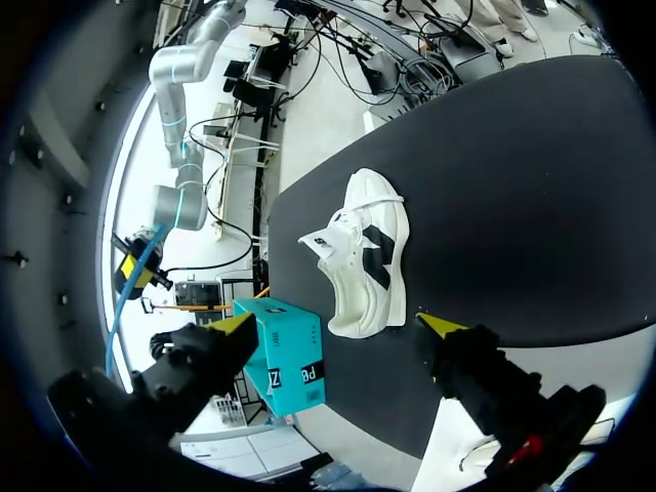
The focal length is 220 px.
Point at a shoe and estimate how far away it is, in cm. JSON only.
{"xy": [359, 248], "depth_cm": 31.6}
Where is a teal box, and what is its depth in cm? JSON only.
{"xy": [285, 366], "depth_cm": 45.9}
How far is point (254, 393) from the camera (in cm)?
287.5
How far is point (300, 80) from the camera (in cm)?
260.2
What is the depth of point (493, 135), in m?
0.216
